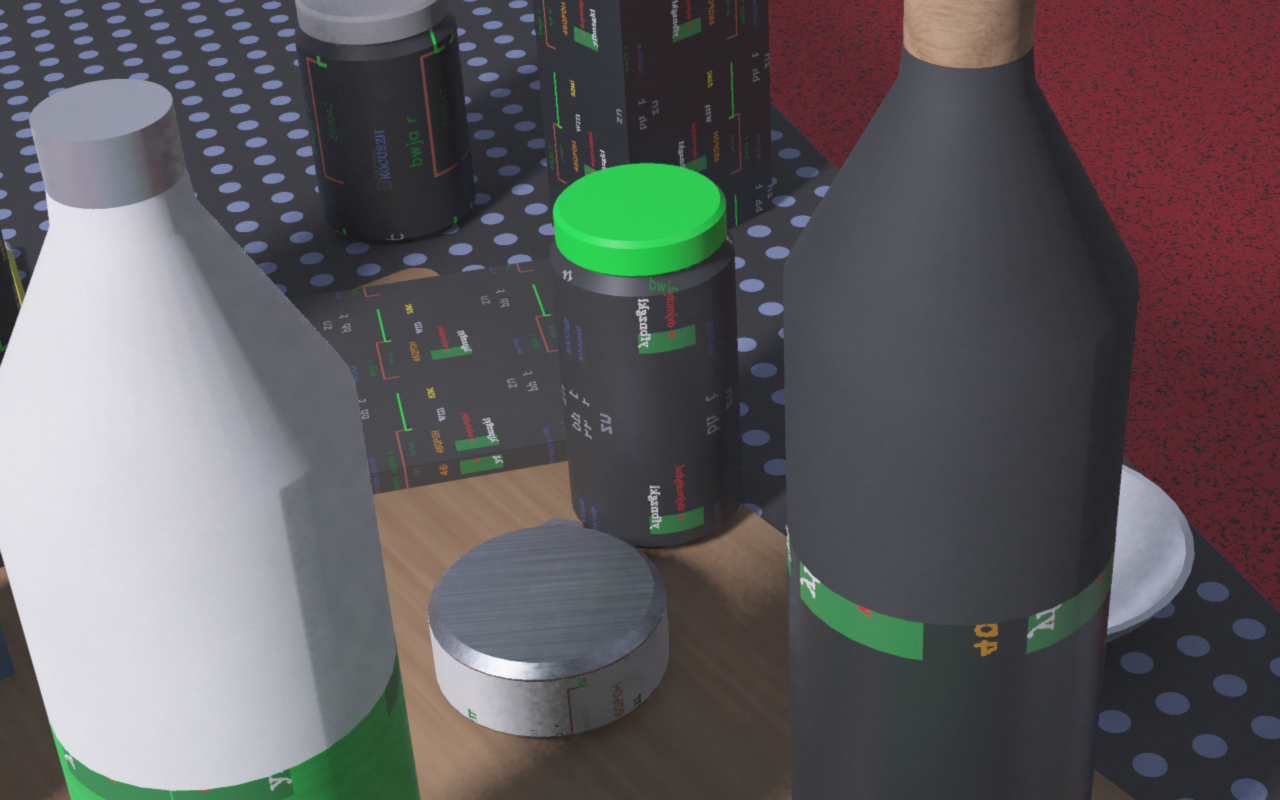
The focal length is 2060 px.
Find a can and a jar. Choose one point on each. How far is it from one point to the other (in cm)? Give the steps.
Can: at (549, 631), depth: about 71.5 cm
Jar: at (386, 116), depth: about 98.0 cm
Difference across the image: about 23.2 cm
Depth difference = 98.0 - 71.5 = 26.5 cm
Total distance = sqrt(difference across the image^2 + depth difference^2) = sqrt(23.2^2 + 26.5^2) = 35.2 cm
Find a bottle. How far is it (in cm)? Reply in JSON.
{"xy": [187, 494], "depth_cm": 44.6}
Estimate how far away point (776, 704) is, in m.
0.729
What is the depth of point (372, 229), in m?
1.014
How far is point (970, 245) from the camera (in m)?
0.476
